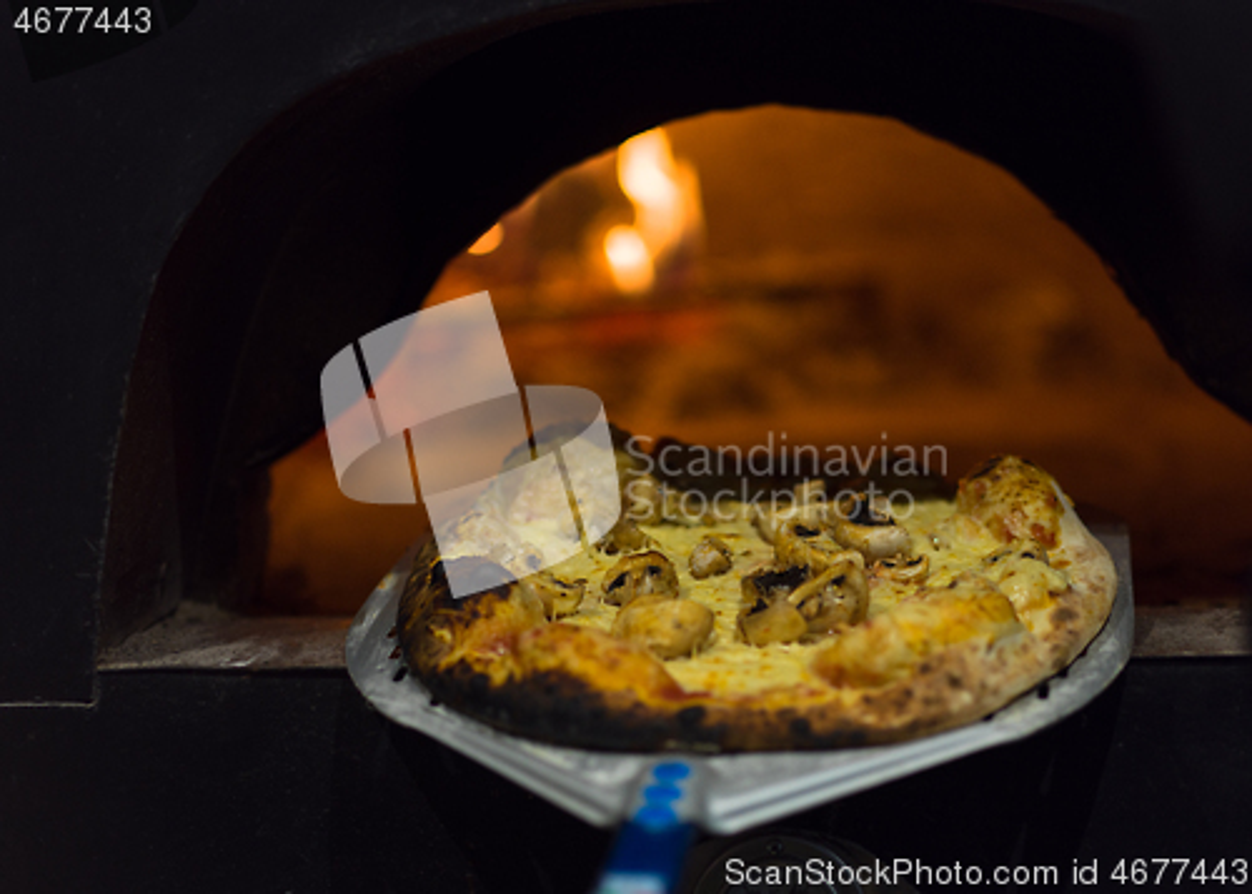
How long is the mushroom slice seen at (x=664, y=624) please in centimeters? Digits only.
4.2
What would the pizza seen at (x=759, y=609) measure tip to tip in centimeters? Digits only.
31.5
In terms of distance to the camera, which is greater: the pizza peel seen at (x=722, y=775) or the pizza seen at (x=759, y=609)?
pizza
